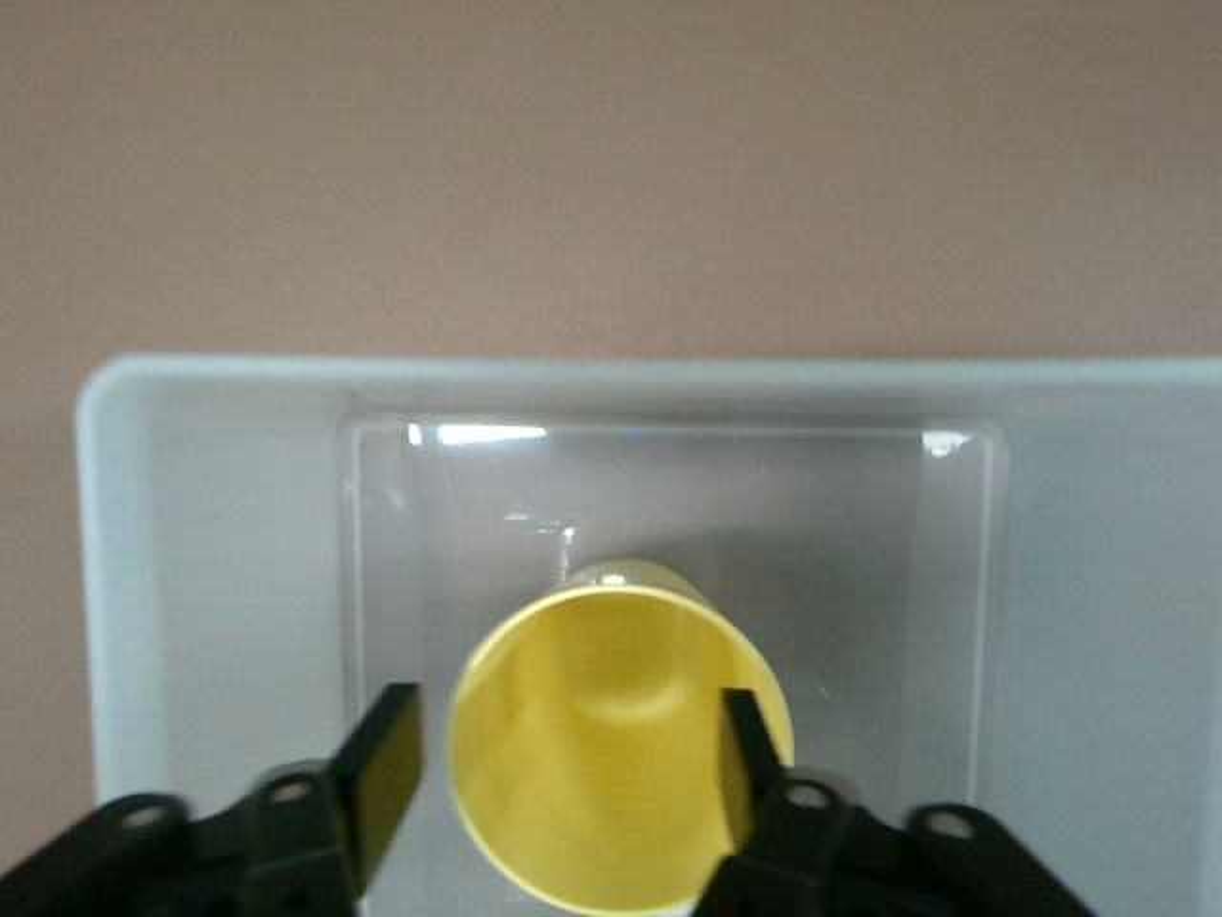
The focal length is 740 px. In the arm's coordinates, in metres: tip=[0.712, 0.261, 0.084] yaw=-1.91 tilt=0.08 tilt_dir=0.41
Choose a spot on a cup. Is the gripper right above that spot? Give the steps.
Cup: at (613, 755)
Going straight down, the gripper lands at: (602, 643)
Gap right in the picture ~ 0.005 m
Gap up in the picture ~ -0.029 m
Picture right, in the arm's axes = (cos(yaw), sin(yaw)) = (cos(-1.91), sin(-1.91)) = (-0.333, -0.943)
Picture up, in the arm's axes = (-sin(yaw), cos(yaw)) = (0.943, -0.333)
Move = gap right * picture right + gap up * picture up = 0.005 * (-0.333, -0.943) + (-0.029) * (0.943, -0.333) = (-0.029, 0.005) m
Goal = tip + move = (0.712, 0.261) + (-0.029, 0.005) = (0.683, 0.266) m
Distance to move = sqrt((-0.029)**2 + 0.005**2) = 0.029 m
Lined up (within 0.02 m)? 0.029 >= 0.02, so no
